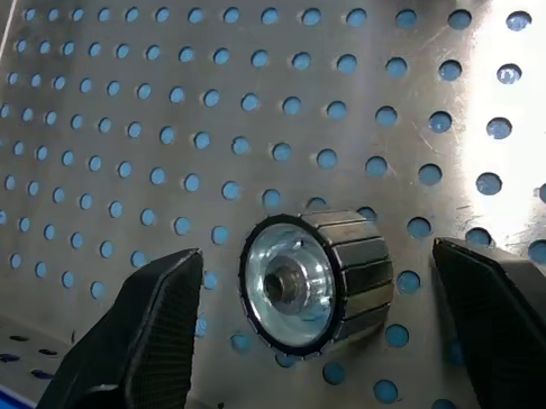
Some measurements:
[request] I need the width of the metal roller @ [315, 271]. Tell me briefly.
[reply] I'd put it at 39 millimeters.
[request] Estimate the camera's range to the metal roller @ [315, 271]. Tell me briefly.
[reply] Looks like 100 millimeters.
